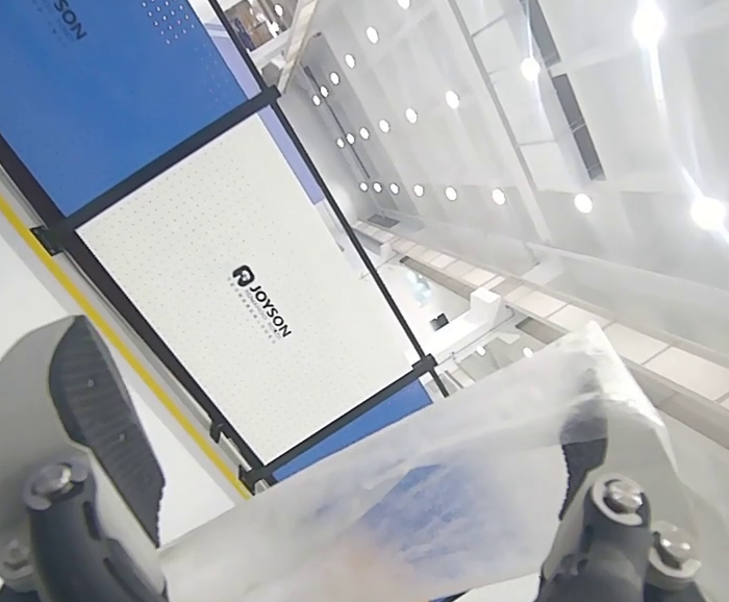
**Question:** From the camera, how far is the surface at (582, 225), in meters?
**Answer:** 10.72 m, roughly.

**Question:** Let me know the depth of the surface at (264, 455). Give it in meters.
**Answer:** 2.53 m.

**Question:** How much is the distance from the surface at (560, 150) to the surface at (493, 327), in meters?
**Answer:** Around 4.74 m.

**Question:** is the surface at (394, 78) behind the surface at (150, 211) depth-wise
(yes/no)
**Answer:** Yes

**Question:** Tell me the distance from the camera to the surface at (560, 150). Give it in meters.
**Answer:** 9.94 m from the camera.

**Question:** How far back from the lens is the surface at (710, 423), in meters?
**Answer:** Somewhere near 8.89 m.

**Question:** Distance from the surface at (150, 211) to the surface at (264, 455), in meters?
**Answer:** Estimated: 1.32 m.

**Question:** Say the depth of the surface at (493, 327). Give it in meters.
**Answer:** 12.96 m, roughly.

